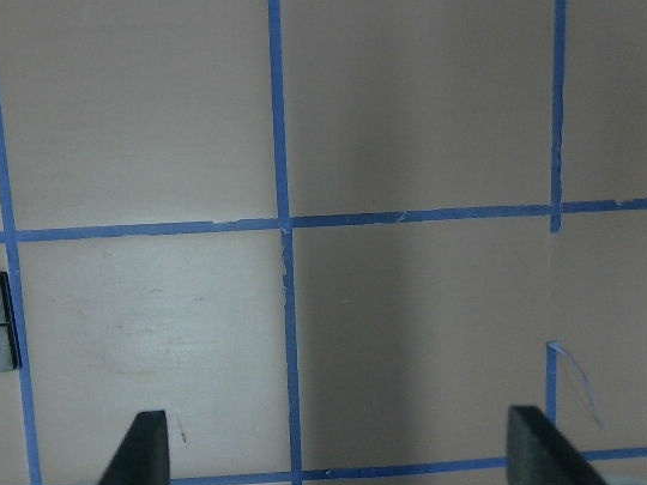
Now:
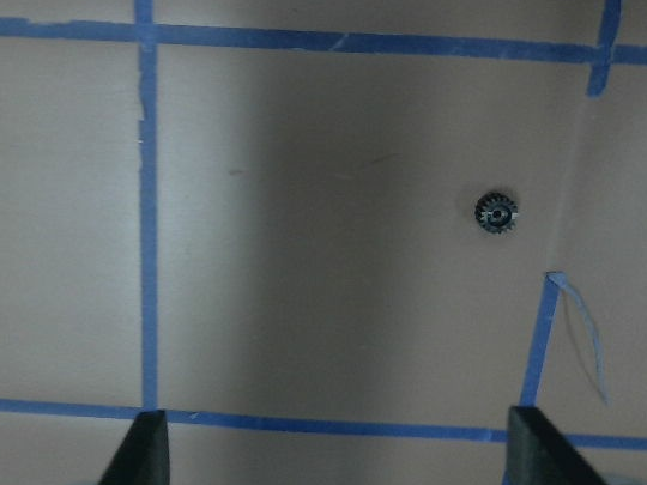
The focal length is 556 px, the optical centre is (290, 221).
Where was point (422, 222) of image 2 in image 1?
[464, 319]
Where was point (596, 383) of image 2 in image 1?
[592, 414]
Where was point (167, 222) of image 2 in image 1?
[301, 337]
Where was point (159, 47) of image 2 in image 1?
[294, 230]
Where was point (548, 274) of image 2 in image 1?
[547, 343]
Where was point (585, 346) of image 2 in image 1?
[580, 389]
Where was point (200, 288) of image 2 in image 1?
[325, 379]
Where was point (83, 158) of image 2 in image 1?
[247, 302]
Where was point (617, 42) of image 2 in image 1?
[562, 201]
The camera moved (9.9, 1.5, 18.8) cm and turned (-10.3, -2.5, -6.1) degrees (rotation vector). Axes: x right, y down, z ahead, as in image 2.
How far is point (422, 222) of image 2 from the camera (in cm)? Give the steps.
Match in image 1: (464, 319)
Lens distortion: small
Without the rotation = (464, 319) rotated by (10.3, 2.5, 6.1) degrees = (481, 238)
Disparity in x = 481 − 422 = 59 px
Pixels from centre = 481 − 290 = 191 px
Depth = (focal length × move right − pixels from centre × move ahead) / disparity = (556 × 9.9 − 191 × 18.8) / 59 = (5504.4 − 3590.8) / 59 = 1913.6 / 59 = 32.4 cm
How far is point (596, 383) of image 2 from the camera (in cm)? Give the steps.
Match in image 1: (592, 414)
Lens distortion: small
Without the rotation = (592, 414) rotated by (10.3, 2.5, 6.1) degrees = (592, 342)
Disparity in y = 342 − 383 = -41 px
Pixels from centre = 342 − 221 = 121 px
Depth = (focal length × move down − pixels from centre × move ahead) / disparity = (556 × 1.5 − 121 × 18.8) / (-41) = (834 − 2274.8) / (-41) = -1440.8 / (-41) = 35.1 cm
